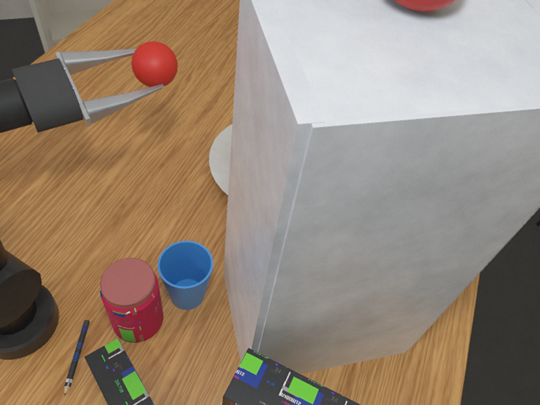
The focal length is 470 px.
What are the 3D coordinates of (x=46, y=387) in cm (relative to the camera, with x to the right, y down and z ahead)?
(-30.2, 25.0, 64.0)

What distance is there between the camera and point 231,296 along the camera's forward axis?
0.707m

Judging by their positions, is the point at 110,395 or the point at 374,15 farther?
the point at 110,395

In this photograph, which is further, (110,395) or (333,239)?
(110,395)

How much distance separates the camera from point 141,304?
0.608 metres

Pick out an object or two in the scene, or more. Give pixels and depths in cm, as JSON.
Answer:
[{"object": "pen", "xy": [76, 356], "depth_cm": 66.2}, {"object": "jar", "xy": [131, 299], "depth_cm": 59.8}, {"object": "cup", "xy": [185, 272], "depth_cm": 74.5}]

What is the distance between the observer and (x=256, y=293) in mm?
493

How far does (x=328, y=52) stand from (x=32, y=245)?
636mm

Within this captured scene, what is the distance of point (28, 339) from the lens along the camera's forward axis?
0.642 m

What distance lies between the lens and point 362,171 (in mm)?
330

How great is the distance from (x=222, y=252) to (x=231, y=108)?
364 mm

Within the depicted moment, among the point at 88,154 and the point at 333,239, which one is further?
the point at 88,154

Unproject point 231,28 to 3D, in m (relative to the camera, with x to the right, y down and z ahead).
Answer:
(-0.099, -0.446, 1.210)

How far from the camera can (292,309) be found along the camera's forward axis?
0.494 metres

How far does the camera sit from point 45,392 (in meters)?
0.637

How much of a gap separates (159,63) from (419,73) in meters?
0.417

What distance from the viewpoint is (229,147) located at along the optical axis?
3.073ft

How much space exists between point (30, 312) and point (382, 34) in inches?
22.70
